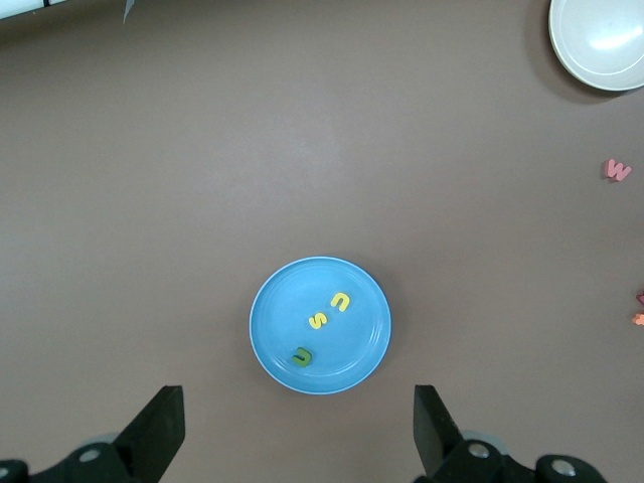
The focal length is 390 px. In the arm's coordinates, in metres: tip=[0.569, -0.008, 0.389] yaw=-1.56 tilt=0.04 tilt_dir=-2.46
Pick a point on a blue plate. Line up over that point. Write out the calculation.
Blue plate: pixel (345, 346)
Where the gripper would land: (311, 259)
Error right in the picture ≈ 0.047 m
Error up in the picture ≈ -0.131 m
Picture right, in the arm's axes = (cos(yaw), sin(yaw)) = (cos(-1.56), sin(-1.56)) = (0.011, -1.000)
Picture up, in the arm's axes = (-sin(yaw), cos(yaw)) = (1.000, 0.011)
Move = error right × picture right + error up × picture up = 0.047 × (0.011, -1.000) + (-0.131) × (1.000, 0.011) = (-0.130, -0.048) m
New position = tip + move = (0.569, -0.008) + (-0.130, -0.048) = (0.439, -0.056) m
Length of the move = √((-0.130)² + (-0.048)²) = 0.139 m
Lined up already (within 0.02 m)? 0.139 ≥ 0.02, so no
